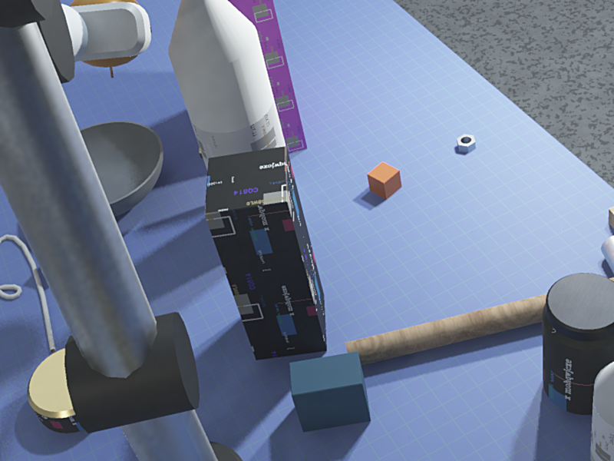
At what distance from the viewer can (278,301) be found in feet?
2.885

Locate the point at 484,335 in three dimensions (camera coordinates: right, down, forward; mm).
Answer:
(167, 99, 903)

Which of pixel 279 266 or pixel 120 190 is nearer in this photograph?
pixel 279 266

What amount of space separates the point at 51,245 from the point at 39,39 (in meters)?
0.128

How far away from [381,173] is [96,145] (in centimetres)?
36.8

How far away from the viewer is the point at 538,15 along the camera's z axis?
2604 millimetres

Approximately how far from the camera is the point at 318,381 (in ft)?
2.748

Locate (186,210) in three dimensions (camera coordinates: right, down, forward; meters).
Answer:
(-0.140, -0.024, 1.115)

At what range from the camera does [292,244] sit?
82.7 centimetres

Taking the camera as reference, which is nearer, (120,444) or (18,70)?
(18,70)

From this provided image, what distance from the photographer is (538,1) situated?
2.652m

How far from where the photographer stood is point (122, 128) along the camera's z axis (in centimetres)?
117.6

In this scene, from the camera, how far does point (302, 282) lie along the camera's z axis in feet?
2.827

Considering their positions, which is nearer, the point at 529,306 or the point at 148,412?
the point at 148,412

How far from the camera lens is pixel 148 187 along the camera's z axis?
1.093 m

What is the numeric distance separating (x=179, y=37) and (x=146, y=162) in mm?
295

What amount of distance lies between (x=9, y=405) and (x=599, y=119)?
1700mm
